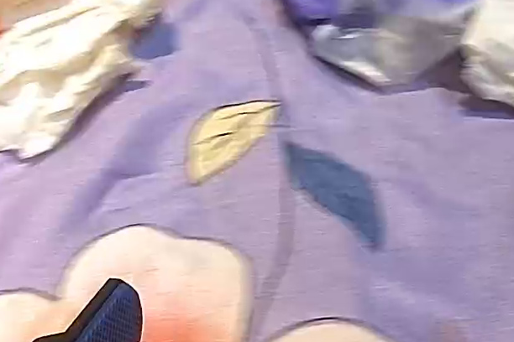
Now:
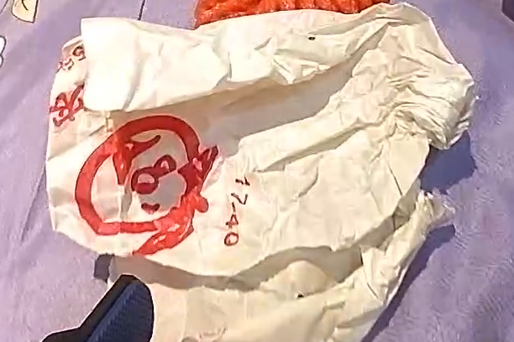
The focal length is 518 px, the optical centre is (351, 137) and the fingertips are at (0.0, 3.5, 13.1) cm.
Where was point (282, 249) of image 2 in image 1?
[21, 75]
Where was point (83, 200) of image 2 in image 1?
out of view
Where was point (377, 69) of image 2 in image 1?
out of view
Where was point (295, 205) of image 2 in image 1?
[34, 52]
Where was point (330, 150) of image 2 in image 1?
[62, 24]
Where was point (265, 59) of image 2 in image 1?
out of view
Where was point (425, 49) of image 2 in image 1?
out of view
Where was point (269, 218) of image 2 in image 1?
[18, 60]
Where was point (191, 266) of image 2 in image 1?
out of view
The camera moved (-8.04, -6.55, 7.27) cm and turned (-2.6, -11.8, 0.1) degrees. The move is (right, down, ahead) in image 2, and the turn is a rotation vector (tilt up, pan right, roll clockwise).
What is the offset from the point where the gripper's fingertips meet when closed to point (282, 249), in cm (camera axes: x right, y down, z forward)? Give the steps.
Match in image 1: (21, 75)
Lens distortion: too large to triangulate
Depth ≈ 13.5 cm
Right of the camera = (x - centre x) × depth / focal length = (282 - 351) × 13.5 / 518 = -1.8 cm
Down from the camera = (y - centre y) × depth / focal length = (249 - 137) × 13.5 / 518 = 2.9 cm
Offset = (right, down, depth) - fingertips = (-1.8, 2.9, 13.5) - (0.0, 3.5, 13.1) = (-1.8, -0.6, 0.4) cm
Between the fingers? maybe
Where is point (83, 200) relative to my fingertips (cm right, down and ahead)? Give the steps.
Match in image 1: out of view, so can't triangulate
Depth ≈ 14.2 cm
Right of the camera ≈ -8.2 cm
Down from the camera ≈ 1.9 cm
Offset = (right, down, depth) - fingertips = (-8.2, 1.9, 14.2) - (0.0, 3.5, 13.1) = (-8.2, -1.6, 1.1) cm
Between the fingers? no
